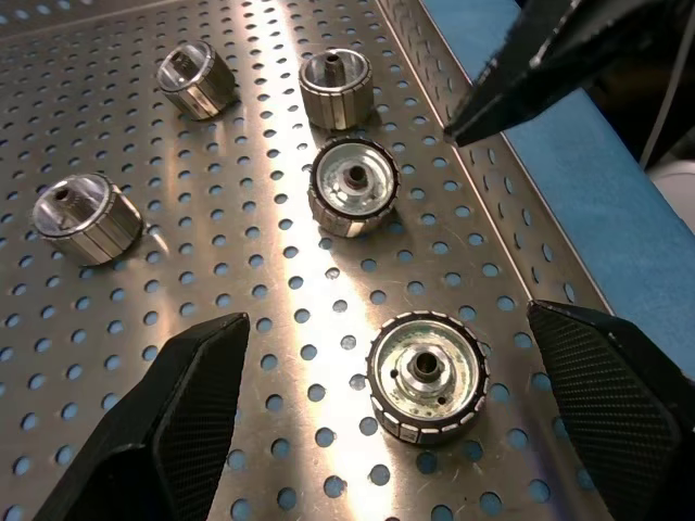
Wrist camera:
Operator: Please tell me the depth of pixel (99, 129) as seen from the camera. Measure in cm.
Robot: 23.6 cm
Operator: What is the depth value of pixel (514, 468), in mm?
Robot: 139 mm
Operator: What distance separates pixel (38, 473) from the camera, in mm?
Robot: 154 mm
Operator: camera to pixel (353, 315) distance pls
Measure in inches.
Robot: 6.7 in
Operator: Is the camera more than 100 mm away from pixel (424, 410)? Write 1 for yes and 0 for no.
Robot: 1
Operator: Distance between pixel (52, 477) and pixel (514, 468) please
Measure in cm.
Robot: 16.3 cm
